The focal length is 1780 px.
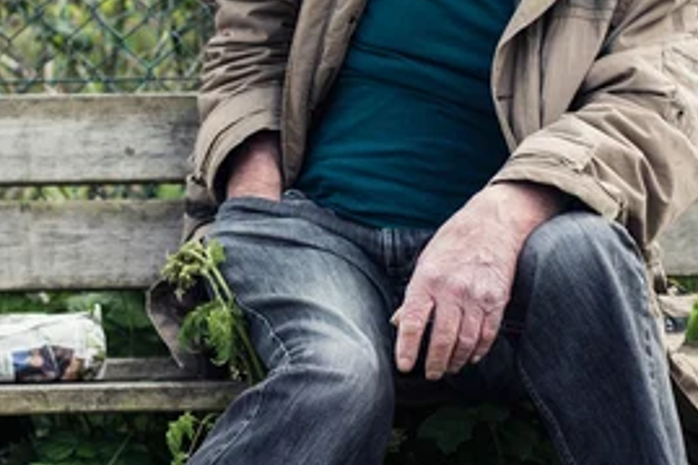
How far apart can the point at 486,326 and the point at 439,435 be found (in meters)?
0.50

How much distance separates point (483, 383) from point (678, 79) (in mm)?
603

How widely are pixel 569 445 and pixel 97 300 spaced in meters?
1.19

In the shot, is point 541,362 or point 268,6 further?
point 268,6

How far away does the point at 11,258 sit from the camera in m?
3.44

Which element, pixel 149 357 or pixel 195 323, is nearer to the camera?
pixel 195 323

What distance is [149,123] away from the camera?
11.3ft

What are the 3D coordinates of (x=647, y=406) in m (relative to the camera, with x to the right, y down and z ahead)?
(0.43, 0.25, 2.60)

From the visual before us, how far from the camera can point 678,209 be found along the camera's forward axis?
9.75ft

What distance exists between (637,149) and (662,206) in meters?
0.12

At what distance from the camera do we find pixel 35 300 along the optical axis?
3.60 meters

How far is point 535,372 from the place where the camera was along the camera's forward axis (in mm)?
2701

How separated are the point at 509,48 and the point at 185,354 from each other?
2.47ft

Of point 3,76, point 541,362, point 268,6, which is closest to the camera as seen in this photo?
point 541,362

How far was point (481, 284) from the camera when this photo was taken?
266 cm

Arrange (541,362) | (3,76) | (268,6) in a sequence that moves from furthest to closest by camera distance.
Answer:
1. (3,76)
2. (268,6)
3. (541,362)

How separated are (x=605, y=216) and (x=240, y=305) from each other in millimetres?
595

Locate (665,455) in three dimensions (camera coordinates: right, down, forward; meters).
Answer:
(0.46, 0.32, 2.59)

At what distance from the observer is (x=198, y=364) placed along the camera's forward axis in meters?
3.04

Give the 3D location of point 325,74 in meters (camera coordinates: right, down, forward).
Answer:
(-0.04, -0.28, 3.13)

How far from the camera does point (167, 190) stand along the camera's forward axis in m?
3.88

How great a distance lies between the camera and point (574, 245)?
8.74 ft

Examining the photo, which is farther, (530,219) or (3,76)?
(3,76)
